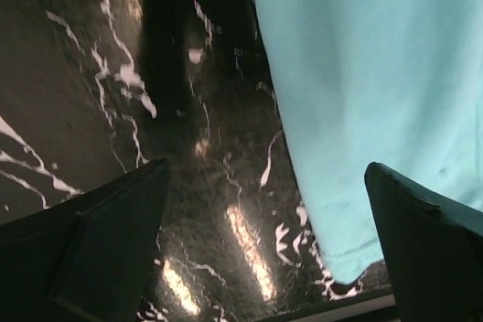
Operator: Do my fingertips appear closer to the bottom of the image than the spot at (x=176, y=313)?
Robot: no
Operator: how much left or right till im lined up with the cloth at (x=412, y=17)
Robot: 6.1 centimeters to the right
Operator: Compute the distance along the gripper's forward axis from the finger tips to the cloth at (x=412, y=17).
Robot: 5.0 centimeters
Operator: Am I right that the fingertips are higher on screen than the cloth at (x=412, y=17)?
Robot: no
